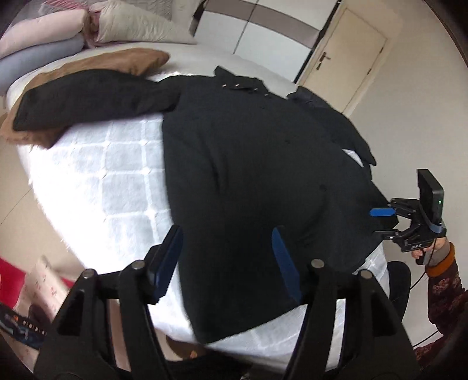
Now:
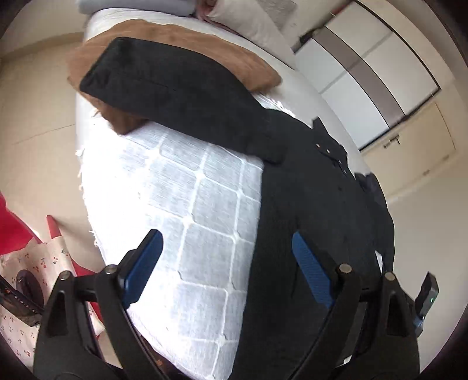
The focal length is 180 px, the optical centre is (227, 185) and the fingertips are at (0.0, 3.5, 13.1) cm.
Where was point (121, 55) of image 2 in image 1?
[31, 98]
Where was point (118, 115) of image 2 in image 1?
[41, 134]
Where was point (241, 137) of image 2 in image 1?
[129, 103]
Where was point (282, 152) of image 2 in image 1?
[175, 98]
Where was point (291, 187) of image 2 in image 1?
[193, 121]
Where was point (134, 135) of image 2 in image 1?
[57, 143]
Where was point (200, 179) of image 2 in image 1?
[107, 146]
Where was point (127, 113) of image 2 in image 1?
[47, 130]
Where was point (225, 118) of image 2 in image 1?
[111, 97]
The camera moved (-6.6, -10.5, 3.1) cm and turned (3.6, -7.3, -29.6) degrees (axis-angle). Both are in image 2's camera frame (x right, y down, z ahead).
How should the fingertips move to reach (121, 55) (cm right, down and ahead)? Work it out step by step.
Same point in image 1: (31, 98)
Lens distortion: too large to triangulate
Depth by eye ≈ 13.6 cm
Right of the camera ≈ -12.0 cm
Down from the camera ≈ -14.8 cm
Offset = (right, down, depth) - fingertips = (-12.0, -14.8, 13.6) - (0.0, 3.5, 13.1) = (-12.0, -18.3, 0.5) cm
Would closing now pinch that exact spot? no
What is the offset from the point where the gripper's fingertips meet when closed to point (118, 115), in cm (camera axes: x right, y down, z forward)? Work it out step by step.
Same point in image 1: (41, 134)
Lens distortion: too large to triangulate
Depth by eye ≈ 15.6 cm
Right of the camera ≈ -11.6 cm
Down from the camera ≈ -7.5 cm
Offset = (right, down, depth) - fingertips = (-11.6, -7.5, 15.6) - (0.0, 3.5, 13.1) = (-11.6, -11.0, 2.5) cm
Would closing now pinch that exact spot? no
